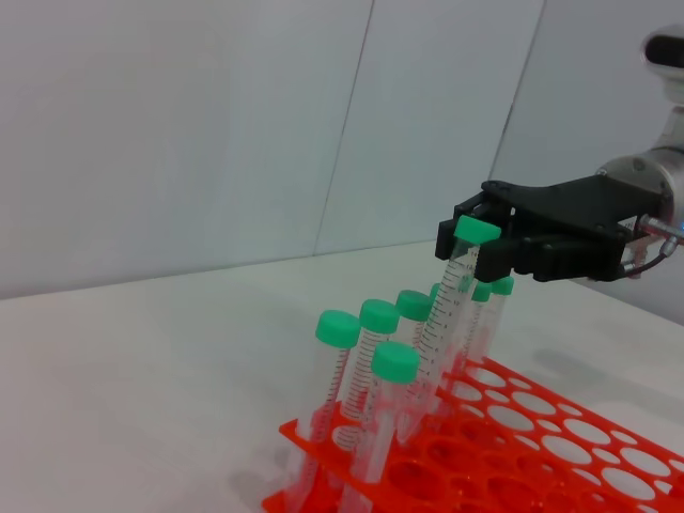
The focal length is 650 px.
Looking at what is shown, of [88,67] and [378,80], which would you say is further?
[378,80]

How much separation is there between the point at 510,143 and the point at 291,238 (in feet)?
1.380

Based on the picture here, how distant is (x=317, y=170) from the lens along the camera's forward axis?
70.3cm

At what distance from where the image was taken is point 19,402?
0.385 meters

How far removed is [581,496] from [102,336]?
335 millimetres

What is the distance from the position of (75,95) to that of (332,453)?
1.077ft

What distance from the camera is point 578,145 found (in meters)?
0.907

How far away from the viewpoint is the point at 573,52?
2.941 ft

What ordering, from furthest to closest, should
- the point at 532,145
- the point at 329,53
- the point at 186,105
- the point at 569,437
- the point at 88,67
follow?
the point at 532,145 → the point at 329,53 → the point at 186,105 → the point at 88,67 → the point at 569,437

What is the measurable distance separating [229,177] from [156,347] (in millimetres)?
199

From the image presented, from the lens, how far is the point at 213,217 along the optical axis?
0.623 m

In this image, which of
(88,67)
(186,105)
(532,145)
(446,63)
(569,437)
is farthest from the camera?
(532,145)

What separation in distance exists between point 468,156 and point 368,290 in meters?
0.323

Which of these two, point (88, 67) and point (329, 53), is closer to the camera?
point (88, 67)

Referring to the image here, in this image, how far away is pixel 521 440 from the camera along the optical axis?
374 mm

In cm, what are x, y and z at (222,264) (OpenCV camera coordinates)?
(-11.3, 0.5, 65.7)

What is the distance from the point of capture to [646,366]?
0.687 metres

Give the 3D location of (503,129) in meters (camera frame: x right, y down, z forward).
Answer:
(0.249, -0.191, 0.964)

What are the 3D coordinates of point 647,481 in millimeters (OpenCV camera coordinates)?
(172, 122, 362)

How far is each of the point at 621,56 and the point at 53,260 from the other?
738mm

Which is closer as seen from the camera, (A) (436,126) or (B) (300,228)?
(B) (300,228)

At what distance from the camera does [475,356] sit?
0.447 meters

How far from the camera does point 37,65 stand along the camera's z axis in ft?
1.489
